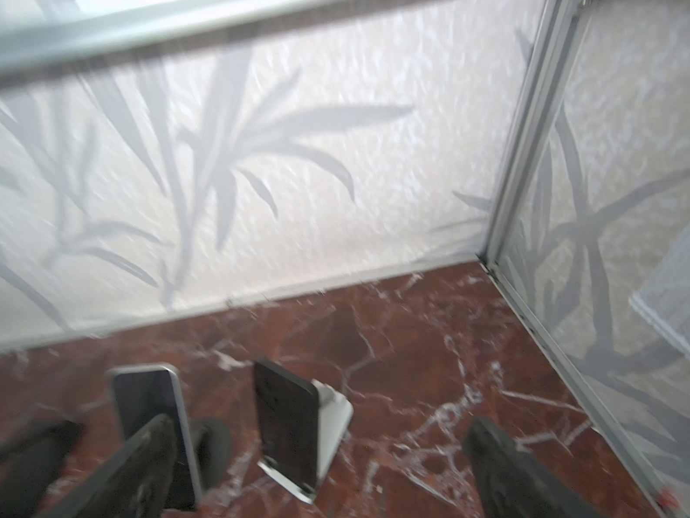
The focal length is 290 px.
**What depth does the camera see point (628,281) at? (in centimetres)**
35.3

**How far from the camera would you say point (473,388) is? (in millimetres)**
384

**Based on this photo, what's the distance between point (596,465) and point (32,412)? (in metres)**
0.724

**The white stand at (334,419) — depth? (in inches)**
14.0

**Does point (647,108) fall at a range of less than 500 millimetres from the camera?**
yes

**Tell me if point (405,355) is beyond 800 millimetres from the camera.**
no

